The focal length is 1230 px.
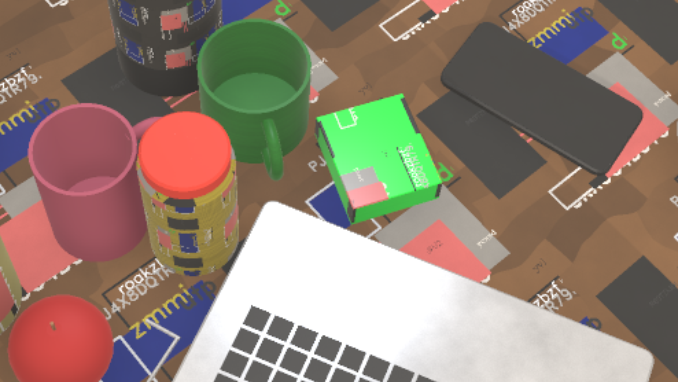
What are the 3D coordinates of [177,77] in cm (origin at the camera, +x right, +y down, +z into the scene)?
(-13.0, -9.1, 99.0)

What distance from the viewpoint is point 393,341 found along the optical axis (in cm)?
91.0

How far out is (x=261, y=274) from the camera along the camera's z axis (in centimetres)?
93.1

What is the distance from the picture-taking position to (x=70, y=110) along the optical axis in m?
0.880

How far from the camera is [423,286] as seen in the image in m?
0.932

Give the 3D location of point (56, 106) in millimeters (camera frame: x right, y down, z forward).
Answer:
(-229, -69, 1004)

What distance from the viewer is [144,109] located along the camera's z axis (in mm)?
1007

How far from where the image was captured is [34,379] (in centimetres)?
84.6

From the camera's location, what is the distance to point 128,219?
0.906 metres

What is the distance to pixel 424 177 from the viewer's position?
0.958 metres
